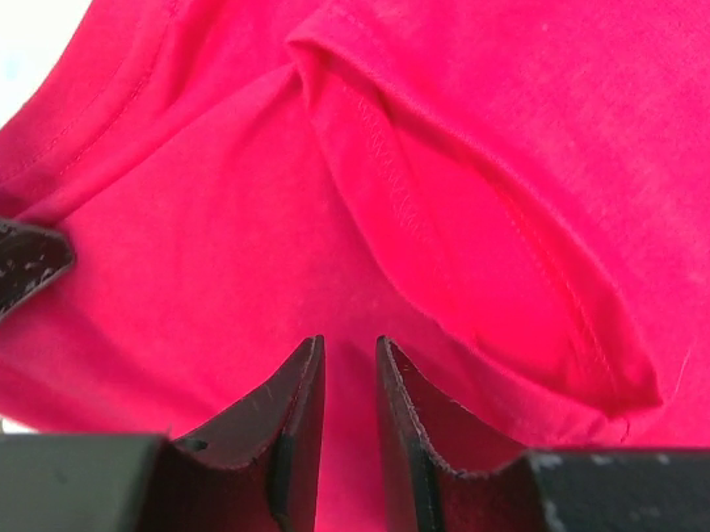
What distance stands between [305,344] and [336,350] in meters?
0.030

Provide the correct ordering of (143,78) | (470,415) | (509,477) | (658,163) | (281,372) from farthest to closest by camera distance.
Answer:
(143,78) > (658,163) > (281,372) > (470,415) > (509,477)

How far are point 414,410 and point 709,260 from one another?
11.0 centimetres

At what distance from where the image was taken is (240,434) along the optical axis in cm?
7.9

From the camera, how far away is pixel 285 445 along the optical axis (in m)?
0.083

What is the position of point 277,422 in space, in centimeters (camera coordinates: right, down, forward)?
(-1.3, 2.6, 8.5)

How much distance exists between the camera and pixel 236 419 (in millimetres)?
86

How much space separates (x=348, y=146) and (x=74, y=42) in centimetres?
9.8

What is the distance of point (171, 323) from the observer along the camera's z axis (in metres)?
0.176

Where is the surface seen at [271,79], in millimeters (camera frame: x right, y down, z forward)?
(-26, -57, 159)

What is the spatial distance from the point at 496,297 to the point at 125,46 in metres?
0.142

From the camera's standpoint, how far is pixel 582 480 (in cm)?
3.2

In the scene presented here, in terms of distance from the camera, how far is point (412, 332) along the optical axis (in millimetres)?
160

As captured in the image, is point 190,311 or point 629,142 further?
point 190,311

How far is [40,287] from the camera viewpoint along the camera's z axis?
0.166m

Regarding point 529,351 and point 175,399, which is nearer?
point 529,351

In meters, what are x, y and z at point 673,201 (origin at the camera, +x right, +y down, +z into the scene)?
(0.091, -0.018, 0.147)

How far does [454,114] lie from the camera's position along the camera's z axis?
0.510 ft

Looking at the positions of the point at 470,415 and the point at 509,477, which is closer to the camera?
the point at 509,477

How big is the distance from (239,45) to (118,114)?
4.8 centimetres

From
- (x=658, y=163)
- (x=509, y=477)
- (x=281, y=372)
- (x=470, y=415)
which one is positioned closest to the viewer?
(x=509, y=477)

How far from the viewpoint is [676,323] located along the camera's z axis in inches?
5.86

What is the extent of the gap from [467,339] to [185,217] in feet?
0.324
